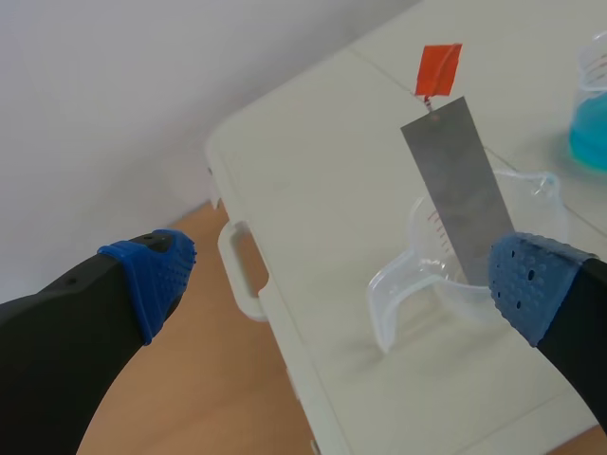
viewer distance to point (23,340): 2.4 inches.
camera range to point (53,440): 2.6 inches.
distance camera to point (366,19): 28.0 inches.
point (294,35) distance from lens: 26.7 inches.
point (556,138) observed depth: 13.8 inches.
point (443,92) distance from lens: 7.8 inches.
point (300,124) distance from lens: 19.8 inches.
